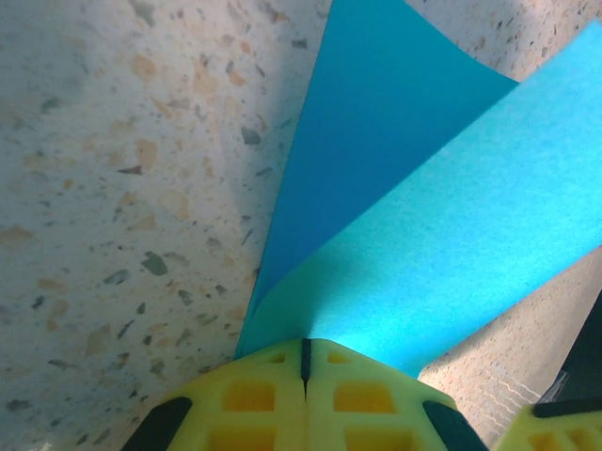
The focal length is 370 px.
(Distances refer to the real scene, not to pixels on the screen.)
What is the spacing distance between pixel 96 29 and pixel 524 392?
0.455 metres

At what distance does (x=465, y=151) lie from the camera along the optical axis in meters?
0.086

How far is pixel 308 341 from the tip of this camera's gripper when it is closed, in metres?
0.010

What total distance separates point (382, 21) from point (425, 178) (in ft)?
0.117

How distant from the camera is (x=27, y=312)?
5.0 cm

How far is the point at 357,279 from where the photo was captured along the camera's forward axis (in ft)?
0.297

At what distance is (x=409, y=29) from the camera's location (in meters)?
0.073

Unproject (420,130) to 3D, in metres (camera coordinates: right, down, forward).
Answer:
(0.027, -0.021, 0.081)

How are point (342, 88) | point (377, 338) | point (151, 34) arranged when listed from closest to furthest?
point (151, 34) < point (342, 88) < point (377, 338)

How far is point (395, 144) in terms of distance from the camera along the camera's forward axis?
79mm

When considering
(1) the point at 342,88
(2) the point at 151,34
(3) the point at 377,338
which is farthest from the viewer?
(3) the point at 377,338

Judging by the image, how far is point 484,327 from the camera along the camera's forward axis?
195 mm

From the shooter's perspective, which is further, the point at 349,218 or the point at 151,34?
the point at 349,218

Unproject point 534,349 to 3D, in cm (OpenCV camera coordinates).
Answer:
(20.3, 10.8, 31.5)

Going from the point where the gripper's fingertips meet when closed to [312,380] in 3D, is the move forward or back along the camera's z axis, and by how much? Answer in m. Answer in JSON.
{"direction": "back", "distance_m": 0.024}

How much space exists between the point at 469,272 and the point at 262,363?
0.067 meters

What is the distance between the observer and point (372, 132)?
75mm

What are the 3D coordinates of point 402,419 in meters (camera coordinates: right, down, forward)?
(0.016, 0.031, 0.058)

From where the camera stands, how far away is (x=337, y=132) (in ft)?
0.235

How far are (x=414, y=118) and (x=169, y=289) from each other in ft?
0.199

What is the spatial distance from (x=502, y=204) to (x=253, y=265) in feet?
0.226

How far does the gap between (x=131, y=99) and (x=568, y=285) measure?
36.9cm

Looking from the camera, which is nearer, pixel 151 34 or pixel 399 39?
pixel 151 34

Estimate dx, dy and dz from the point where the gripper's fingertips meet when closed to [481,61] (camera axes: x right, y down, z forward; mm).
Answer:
(48, -79, 6)

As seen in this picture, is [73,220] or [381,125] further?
[381,125]

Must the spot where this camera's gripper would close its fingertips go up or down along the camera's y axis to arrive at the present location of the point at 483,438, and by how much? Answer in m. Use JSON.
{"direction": "down", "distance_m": 0.151}

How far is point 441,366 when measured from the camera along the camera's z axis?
17.2 centimetres
